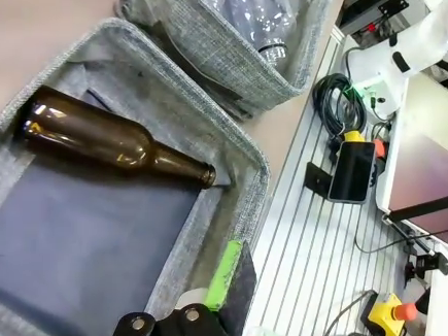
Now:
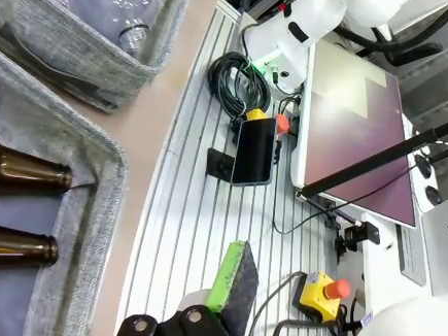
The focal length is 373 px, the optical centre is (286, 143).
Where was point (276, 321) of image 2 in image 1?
[344, 332]
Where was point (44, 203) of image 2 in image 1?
[184, 197]
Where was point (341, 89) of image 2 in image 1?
[430, 120]
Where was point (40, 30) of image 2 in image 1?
[196, 36]
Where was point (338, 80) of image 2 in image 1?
[428, 112]
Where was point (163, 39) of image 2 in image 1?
[302, 62]
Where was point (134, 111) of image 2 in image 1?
[262, 121]
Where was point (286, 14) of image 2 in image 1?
[392, 44]
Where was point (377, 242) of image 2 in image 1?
[445, 273]
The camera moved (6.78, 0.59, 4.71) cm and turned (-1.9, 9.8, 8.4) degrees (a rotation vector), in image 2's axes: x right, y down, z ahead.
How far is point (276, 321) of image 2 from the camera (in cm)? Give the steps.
Same point in image 1: (344, 332)
Lens distortion: too large to triangulate
Depth by eye ≈ 63.7 cm
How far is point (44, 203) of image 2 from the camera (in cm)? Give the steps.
Same point in image 1: (184, 197)
Lens distortion: too large to triangulate
Depth by eye ≈ 29.8 cm
